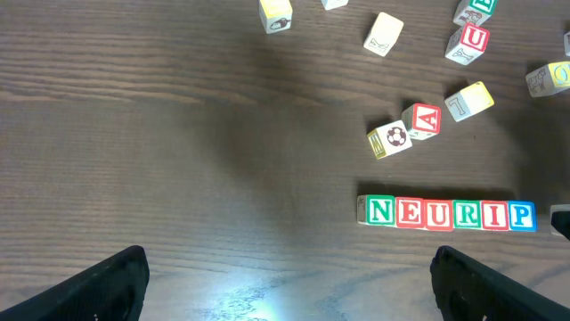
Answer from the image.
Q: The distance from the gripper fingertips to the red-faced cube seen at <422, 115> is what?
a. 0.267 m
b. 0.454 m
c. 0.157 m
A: a. 0.267 m
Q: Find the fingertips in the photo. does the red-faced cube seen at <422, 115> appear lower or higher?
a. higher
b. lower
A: a. higher
